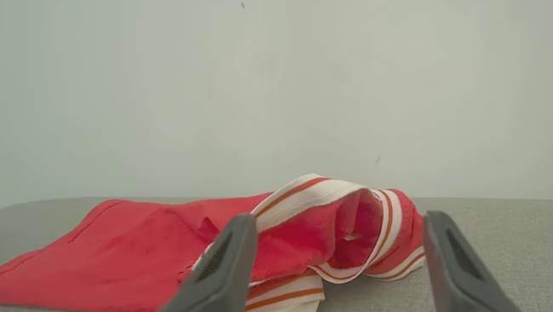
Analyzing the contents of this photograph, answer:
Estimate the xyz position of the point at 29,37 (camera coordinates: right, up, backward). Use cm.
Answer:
(-43.2, 20.6, -85.7)

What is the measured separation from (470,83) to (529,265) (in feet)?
1.10

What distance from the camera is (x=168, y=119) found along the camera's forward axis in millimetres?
792

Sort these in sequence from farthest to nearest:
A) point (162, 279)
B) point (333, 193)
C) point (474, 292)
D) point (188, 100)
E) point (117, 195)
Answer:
point (117, 195)
point (188, 100)
point (162, 279)
point (333, 193)
point (474, 292)

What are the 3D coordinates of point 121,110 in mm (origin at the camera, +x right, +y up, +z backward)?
(-272, 78, -827)

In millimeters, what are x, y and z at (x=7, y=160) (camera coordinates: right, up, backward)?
(-555, -15, -981)

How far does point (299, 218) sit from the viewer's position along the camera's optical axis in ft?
0.85

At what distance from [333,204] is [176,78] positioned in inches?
22.29

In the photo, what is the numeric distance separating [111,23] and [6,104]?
316mm

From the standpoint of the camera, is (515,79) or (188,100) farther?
(188,100)

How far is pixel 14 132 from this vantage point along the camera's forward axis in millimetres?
947

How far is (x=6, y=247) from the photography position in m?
0.53

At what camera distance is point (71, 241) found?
18.80 inches

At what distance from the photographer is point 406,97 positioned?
0.62 m

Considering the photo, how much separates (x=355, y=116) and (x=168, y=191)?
39.3 cm

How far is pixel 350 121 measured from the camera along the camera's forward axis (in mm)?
661

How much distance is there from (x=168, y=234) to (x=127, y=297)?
0.232 feet

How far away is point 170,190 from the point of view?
83.5 centimetres

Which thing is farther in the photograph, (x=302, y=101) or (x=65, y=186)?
(x=65, y=186)

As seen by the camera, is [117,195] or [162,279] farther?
[117,195]

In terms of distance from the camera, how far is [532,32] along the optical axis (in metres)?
0.53

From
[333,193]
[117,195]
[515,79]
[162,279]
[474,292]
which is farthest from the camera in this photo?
[117,195]

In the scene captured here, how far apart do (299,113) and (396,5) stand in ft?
0.70
